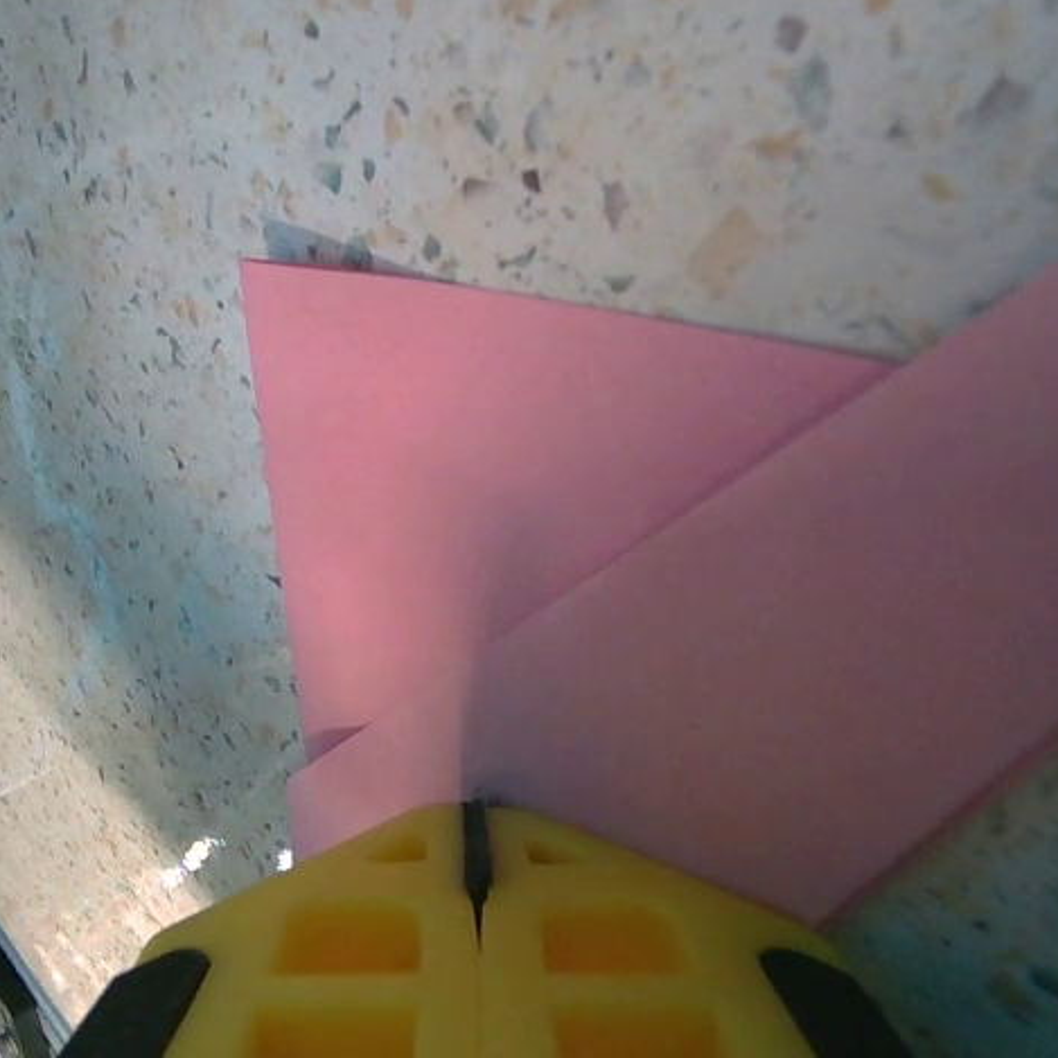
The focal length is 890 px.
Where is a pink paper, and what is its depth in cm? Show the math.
Position in the image: (790, 684)
Edges: (697, 508), (912, 847)
Size in the image = √((912 - 697)² + (847 - 508)²) = 401 px
True size ≈ 2.7 cm
Distance from the camera = focal length × true size / size in the image = 890 × 2.7 / 401 = 6.0 cm
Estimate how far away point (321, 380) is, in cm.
8.5
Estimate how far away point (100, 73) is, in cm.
9.6
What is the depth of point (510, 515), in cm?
7.4
